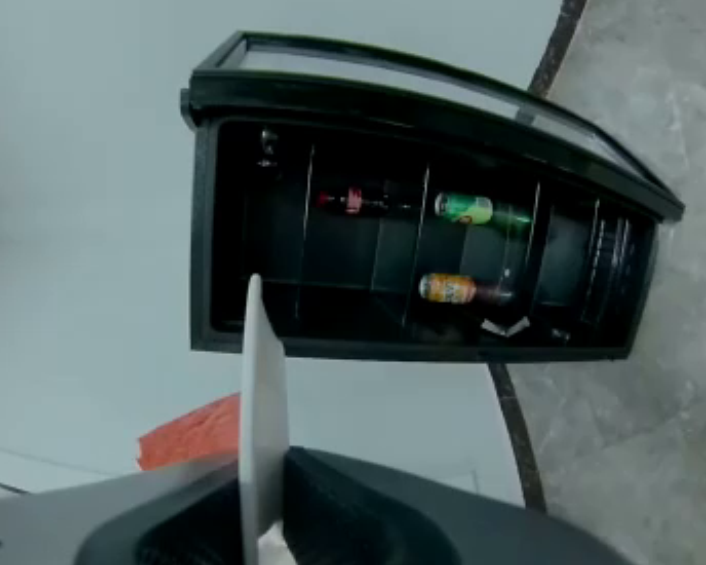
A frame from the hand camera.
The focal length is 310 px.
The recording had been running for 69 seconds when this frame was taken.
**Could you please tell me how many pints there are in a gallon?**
There are eight pints in a gallon.

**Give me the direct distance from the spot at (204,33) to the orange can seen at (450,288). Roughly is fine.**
89 centimetres.

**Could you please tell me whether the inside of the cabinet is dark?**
Yes, the inside of the cabinet is dark.

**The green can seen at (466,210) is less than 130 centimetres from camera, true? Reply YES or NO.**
YES.

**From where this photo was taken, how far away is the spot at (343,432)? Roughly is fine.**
84 centimetres.

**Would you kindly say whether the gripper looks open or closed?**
It looks closed

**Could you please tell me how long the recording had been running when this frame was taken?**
It had been running for 69 seconds.

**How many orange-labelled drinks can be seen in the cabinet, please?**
Just one

